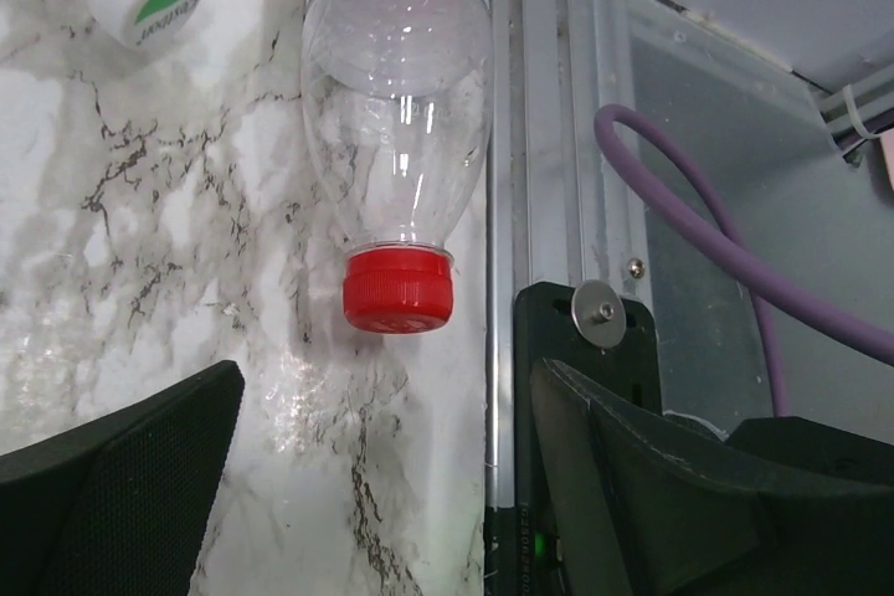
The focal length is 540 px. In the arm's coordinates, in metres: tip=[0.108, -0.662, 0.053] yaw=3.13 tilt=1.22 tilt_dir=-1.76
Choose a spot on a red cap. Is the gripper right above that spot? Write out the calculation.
Red cap: pixel (399, 289)
Where the gripper would land: (344, 389)
Offset right in the image ≈ 0.000 m
Offset up in the image ≈ 0.020 m
Image right, in the arm's axes = (cos(yaw), sin(yaw)) = (cos(3.13), sin(3.13)) = (-1.000, 0.012)
Image up, in the arm's axes = (-sin(yaw), cos(yaw)) = (-0.012, -1.000)
Move = offset right × image right + offset up × image up = 0.000 × (-1.000, 0.012) + 0.020 × (-0.012, -1.000) = (0.000, -0.020) m
New position = tip + move = (0.108, -0.662) + (0.000, -0.020) = (0.108, -0.682) m
Distance to move = √(0.000² + (-0.020)²) = 0.02000 m
Lined up (within 0.02 m)? 0.02000 ≥ 0.02, so no
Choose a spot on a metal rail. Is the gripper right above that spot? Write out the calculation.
Metal rail: pixel (502, 248)
Where the gripper would land: (344, 389)
Offset right in the image ≈ 0.066 m
Offset up in the image ≈ 0.061 m
Image right, in the arm's axes = (cos(yaw), sin(yaw)) = (cos(3.13), sin(3.13)) = (-1.000, 0.012)
Image up, in the arm's axes = (-sin(yaw), cos(yaw)) = (-0.012, -1.000)
Move = offset right × image right + offset up × image up = 0.066 × (-1.000, 0.012) + 0.061 × (-0.012, -1.000) = (-0.067, -0.060) m
New position = tip + move = (0.108, -0.662) + (-0.067, -0.060) = (0.041, -0.722) m
Distance to move = √((-0.067)² + (-0.060)²) = 0.090 m
Lined up (within 0.02 m)? 0.090 ≥ 0.02, so no
